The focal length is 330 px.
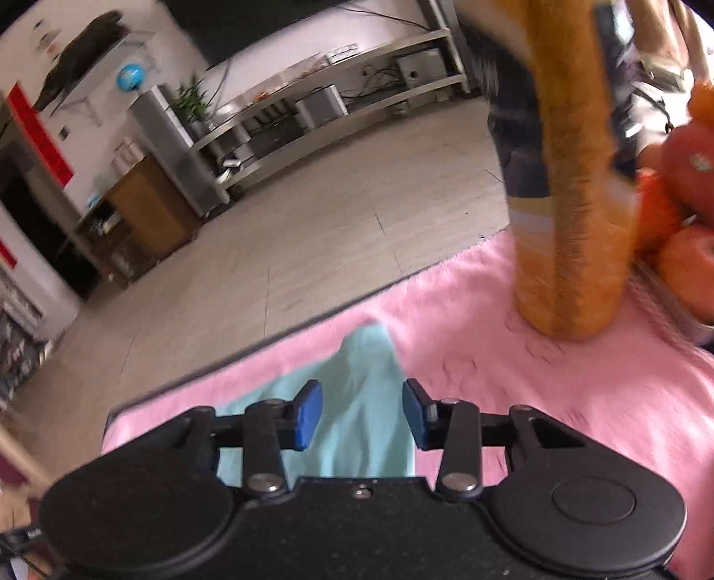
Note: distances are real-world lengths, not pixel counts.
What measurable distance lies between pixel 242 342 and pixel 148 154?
1.56m

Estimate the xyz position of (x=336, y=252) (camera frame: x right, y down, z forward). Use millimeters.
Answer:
(-94, -188, 1129)

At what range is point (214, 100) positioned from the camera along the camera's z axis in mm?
1630

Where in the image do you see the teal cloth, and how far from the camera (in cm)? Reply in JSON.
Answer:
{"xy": [371, 353], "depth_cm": 26.9}

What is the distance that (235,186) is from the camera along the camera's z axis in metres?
2.01

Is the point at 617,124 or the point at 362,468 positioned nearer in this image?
the point at 617,124

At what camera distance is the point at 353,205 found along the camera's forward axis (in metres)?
1.31

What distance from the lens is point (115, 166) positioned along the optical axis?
1529 mm

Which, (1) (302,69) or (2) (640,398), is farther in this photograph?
(1) (302,69)

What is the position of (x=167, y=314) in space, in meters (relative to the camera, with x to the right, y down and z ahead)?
(-0.956, 0.037, 1.410)

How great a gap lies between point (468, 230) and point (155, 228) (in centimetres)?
189.4

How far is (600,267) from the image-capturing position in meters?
0.15

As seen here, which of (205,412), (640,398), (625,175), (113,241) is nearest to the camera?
(205,412)

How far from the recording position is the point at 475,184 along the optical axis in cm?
107.9

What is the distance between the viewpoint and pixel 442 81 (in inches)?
62.29

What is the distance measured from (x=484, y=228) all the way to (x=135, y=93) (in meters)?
2.20

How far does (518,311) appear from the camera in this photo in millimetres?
237

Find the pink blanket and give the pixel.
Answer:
(536, 402)

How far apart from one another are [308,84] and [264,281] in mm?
1263
